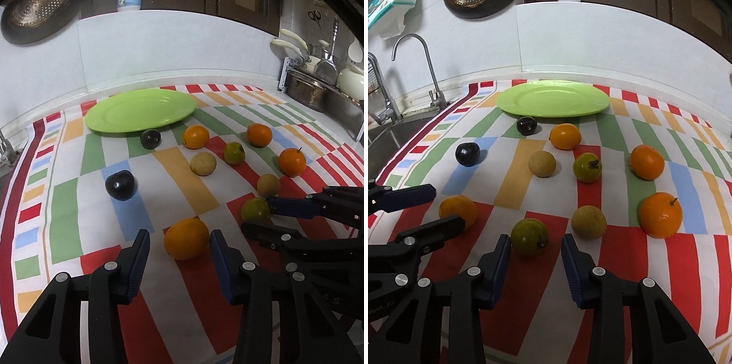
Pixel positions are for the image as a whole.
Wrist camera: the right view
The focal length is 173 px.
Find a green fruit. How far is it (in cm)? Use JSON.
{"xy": [529, 236], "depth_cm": 11.2}
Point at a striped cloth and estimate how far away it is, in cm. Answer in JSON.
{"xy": [682, 179], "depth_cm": 16.1}
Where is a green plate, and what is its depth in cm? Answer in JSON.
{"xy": [552, 98], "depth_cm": 31.1}
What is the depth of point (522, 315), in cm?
9.7
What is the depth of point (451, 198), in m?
0.132
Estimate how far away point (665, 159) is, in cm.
18.7
